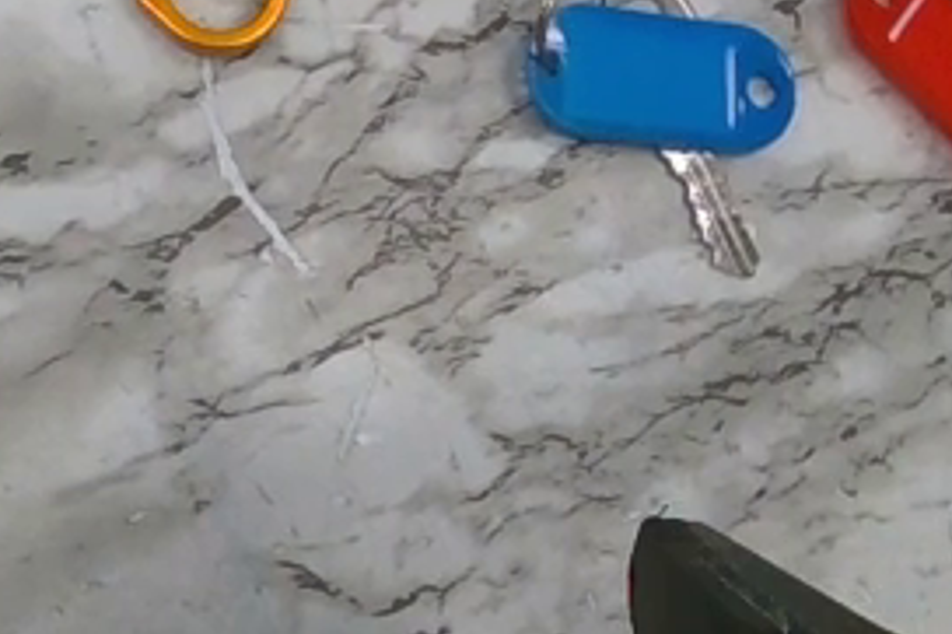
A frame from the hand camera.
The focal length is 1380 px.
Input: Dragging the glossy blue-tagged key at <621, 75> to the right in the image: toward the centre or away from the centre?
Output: Away from the centre
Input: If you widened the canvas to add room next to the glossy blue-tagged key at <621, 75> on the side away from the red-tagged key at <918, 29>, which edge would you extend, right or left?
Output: Left
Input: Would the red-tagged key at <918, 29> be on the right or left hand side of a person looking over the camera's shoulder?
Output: Right
